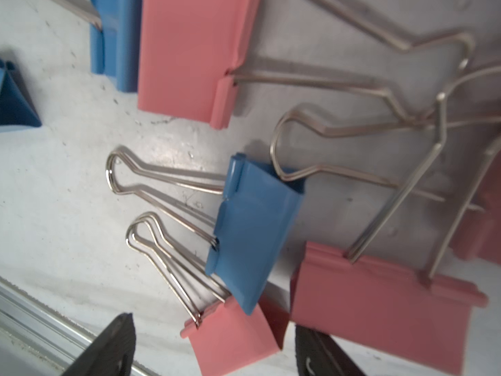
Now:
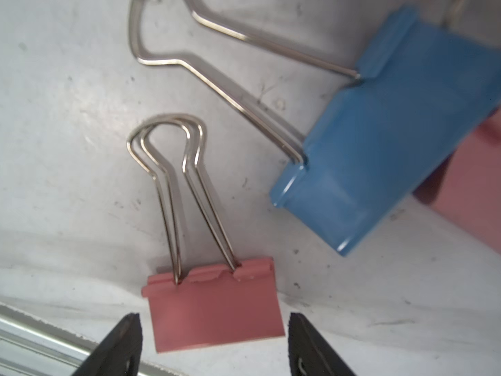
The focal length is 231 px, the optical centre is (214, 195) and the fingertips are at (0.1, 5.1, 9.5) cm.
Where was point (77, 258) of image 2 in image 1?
[114, 300]
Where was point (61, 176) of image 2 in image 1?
[96, 251]
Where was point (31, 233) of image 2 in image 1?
[88, 283]
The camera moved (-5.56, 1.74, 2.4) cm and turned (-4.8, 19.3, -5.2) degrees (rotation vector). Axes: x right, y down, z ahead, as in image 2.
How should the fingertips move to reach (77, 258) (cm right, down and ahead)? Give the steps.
Same point in image 1: (114, 300)
Lens distortion: small
With the camera's turn undone = (114, 300) rotated by (4.8, -19.3, 5.2) degrees = (-4, 285)
Shift in x = -4 - 77 = -81 px
Pixels from centre = -4 - 214 = -218 px
Depth = (focal length * move right - pixels from centre * move ahead) / shift = (231 * (-5.56) - (-218) * 2.4) / (-81) = (-1284.36 - (-523.2)) / (-81) = -761.16 / (-81) = 9.4 cm
Right of the camera: about -5.6 cm
Down from the camera: about 2.4 cm
From the fingertips = (right, down, depth) - fingertips = (-5.6, 2.4, 9.4) - (0.1, 5.1, 9.5) = (-5.7, -2.7, -0.1) cm
Between the fingers? no
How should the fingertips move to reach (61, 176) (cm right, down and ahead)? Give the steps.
Same point in image 1: (96, 251)
Lens distortion: small
With the camera's turn undone = (96, 251) rotated by (4.8, -19.3, 5.2) degrees = (-30, 226)
Shift in x = -30 - 61 = -91 px
Pixels from centre = -30 - 214 = -244 px
Depth = (focal length * move right - pixels from centre * move ahead) / shift = (231 * (-5.56) - (-244) * 2.4) / (-91) = (-1284.36 - (-585.6)) / (-91) = -698.76 / (-91) = 7.7 cm
Right of the camera = (x - centre x) * depth / focal length = (61 - 214) * 7.7 / 231 = -5.1 cm
Down from the camera = (y - centre y) * depth / focal length = (176 - 195) * 7.7 / 231 = -0.6 cm
From the fingertips = (right, down, depth) - fingertips = (-5.1, -0.6, 7.7) - (0.1, 5.1, 9.5) = (-5.2, -5.7, -1.8) cm
Between the fingers? no
